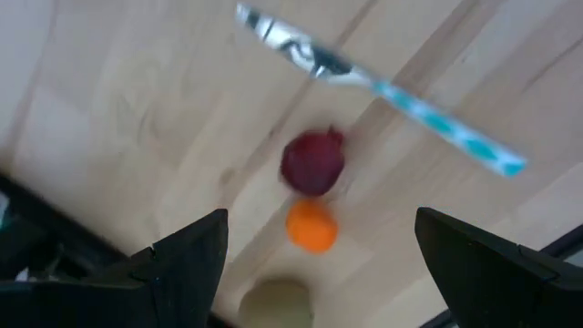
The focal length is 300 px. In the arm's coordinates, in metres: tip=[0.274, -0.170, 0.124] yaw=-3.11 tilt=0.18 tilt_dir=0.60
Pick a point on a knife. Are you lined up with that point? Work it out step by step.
Knife: at (383, 87)
Spot straight below the gripper: (333, 117)
Gap right in the image ≈ 0.034 m
Gap up in the image ≈ 0.025 m
Image right, in the arm's axes = (cos(yaw), sin(yaw)) = (cos(-3.11), sin(-3.11)) = (-1.000, -0.032)
Image up, in the arm's axes = (-sin(yaw), cos(yaw)) = (0.032, -1.000)
Move = gap right · image right + gap up · image up = 0.034 · (-1.000, -0.032) + 0.025 · (0.032, -1.000) = (-0.033, -0.026) m
Target = tip + move = (0.274, -0.170) + (-0.033, -0.026) = (0.241, -0.196) m
Length of the move = √((-0.033)² + (-0.026)²) = 0.042 m
Lined up (within 0.02 m)? 0.042 ≥ 0.02, so no
